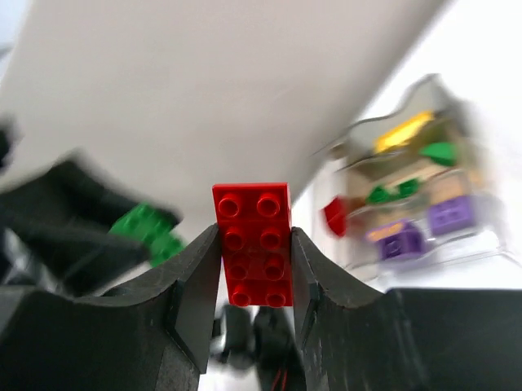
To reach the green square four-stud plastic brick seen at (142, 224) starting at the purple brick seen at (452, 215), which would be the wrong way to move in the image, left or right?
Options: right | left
right
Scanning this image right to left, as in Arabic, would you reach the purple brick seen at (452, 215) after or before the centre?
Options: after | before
before
